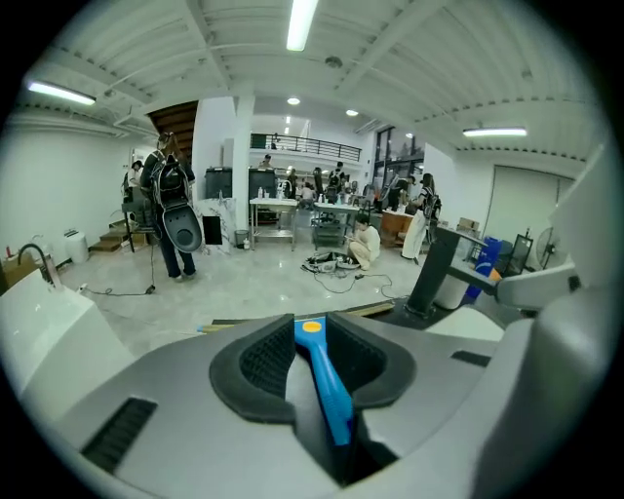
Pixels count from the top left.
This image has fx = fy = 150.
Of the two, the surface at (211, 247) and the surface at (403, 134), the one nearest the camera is the surface at (211, 247).
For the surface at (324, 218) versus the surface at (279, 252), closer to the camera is the surface at (279, 252).
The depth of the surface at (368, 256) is 2.0 m.
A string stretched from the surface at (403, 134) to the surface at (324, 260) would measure 7.1 m.
